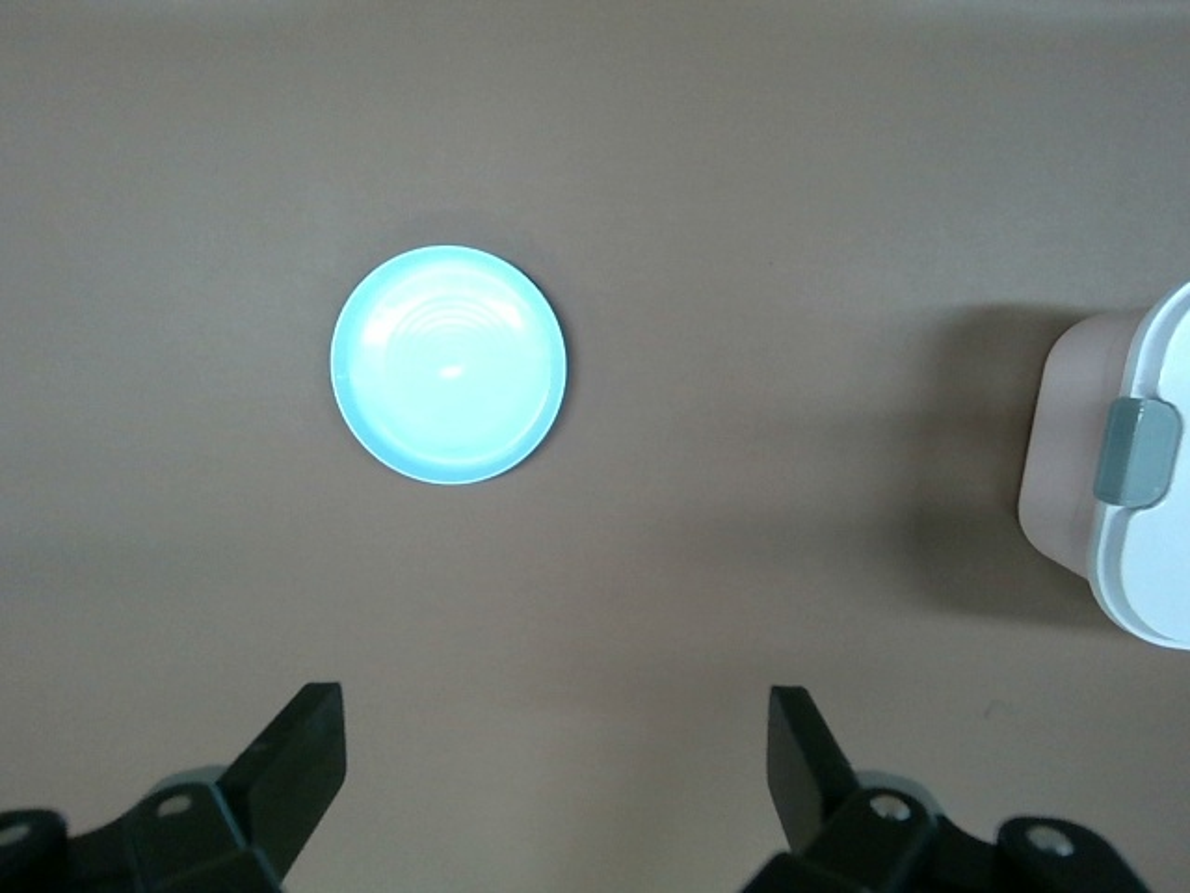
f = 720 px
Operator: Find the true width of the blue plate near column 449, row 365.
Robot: 18.8 centimetres
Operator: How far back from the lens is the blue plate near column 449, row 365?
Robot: 57.8 centimetres
